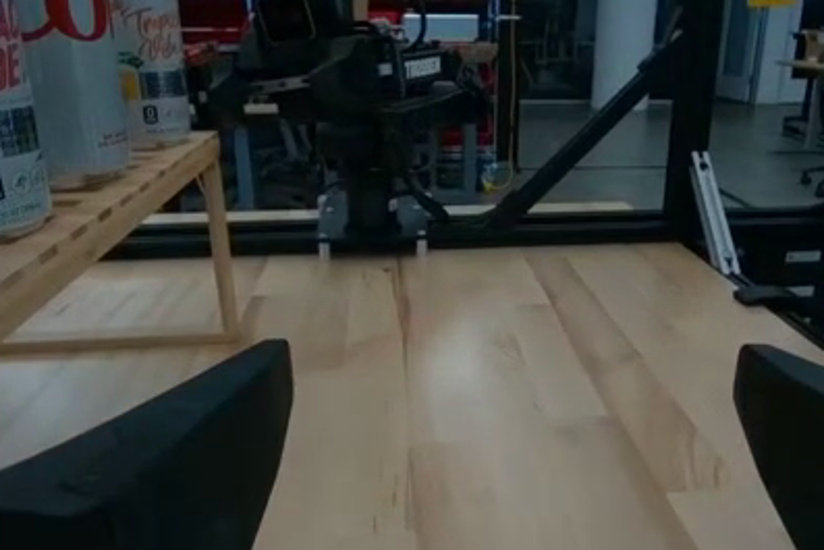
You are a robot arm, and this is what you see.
What distance is the tall white can at x=156, y=100 from the robot's fingertips (cm)? Answer in JSON. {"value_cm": 39.3}
